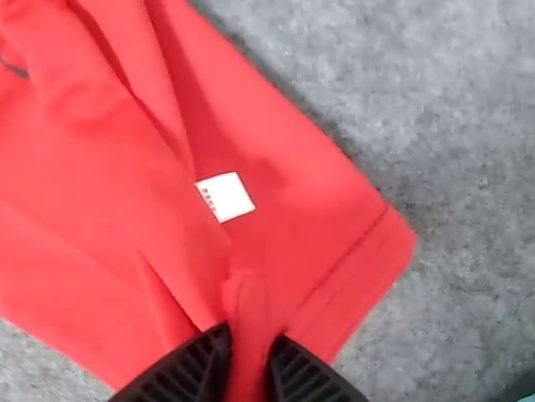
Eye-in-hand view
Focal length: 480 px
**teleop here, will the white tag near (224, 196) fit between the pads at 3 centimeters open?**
yes

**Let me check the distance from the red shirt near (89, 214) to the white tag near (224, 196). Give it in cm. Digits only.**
5.2

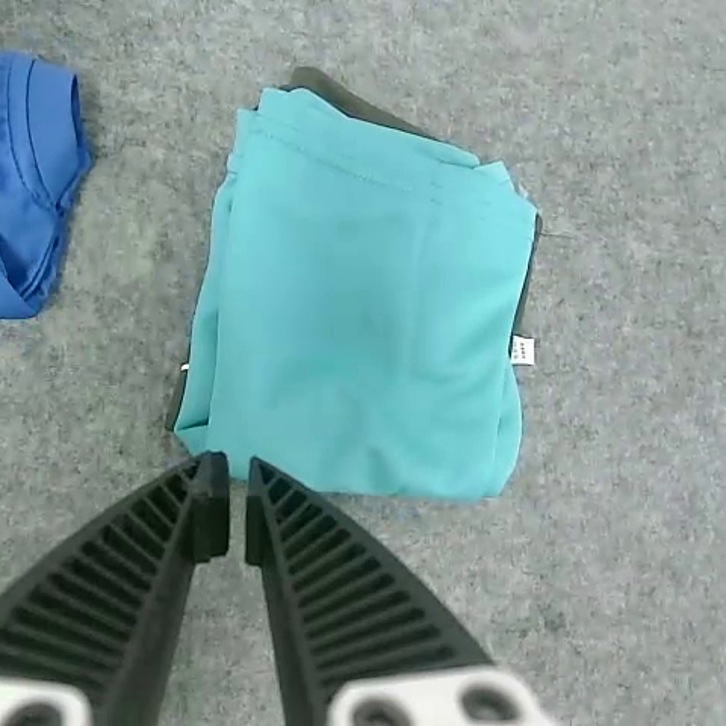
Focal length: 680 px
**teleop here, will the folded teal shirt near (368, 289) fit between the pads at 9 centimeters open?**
no

